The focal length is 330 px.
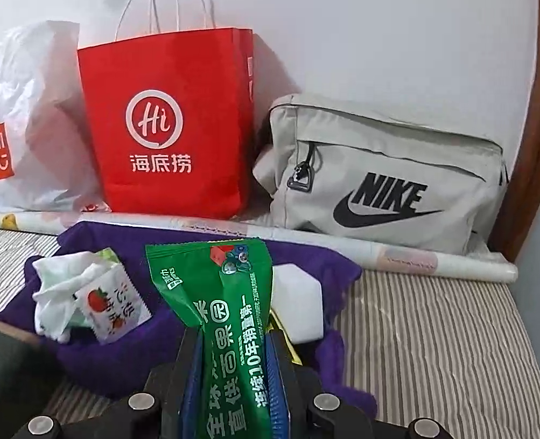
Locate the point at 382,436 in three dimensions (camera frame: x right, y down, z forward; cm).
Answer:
(3.0, 5.4, 6.8)

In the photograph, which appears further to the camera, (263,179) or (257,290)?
(263,179)

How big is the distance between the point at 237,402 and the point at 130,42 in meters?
0.428

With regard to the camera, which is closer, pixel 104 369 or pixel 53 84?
pixel 104 369

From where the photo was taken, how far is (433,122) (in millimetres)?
381

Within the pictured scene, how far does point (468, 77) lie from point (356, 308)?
406 millimetres

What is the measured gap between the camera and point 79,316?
272mm

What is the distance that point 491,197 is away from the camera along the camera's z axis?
38.7 cm

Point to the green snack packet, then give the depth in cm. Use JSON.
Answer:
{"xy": [228, 362], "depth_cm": 10.9}

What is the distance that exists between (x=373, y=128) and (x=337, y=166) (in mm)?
68

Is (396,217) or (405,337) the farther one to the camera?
(396,217)

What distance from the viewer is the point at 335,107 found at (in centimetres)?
39.0

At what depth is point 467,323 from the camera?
332mm

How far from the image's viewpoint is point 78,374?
22.6cm

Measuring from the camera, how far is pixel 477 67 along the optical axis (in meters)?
0.415

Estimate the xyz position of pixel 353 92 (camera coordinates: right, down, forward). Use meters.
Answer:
(0.131, -0.196, 0.474)

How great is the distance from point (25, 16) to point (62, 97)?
0.244m

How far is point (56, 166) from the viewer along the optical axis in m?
0.429
